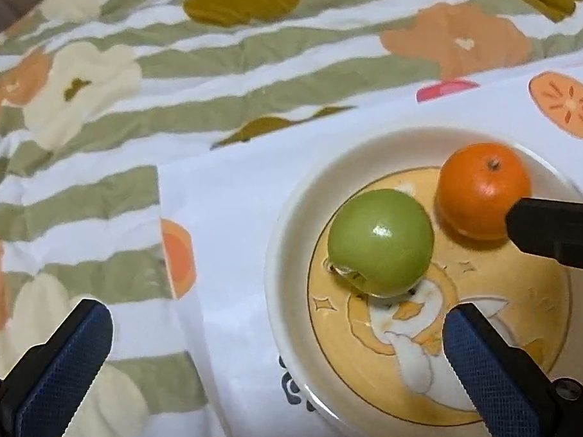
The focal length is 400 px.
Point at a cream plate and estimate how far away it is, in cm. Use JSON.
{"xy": [288, 249], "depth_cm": 20.9}
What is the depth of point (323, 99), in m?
0.58
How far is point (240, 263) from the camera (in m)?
0.24
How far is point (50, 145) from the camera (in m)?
0.61
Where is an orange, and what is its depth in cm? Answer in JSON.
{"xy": [483, 191], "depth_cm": 18.9}
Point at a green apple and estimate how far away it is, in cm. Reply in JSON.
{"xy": [380, 242], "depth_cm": 18.0}
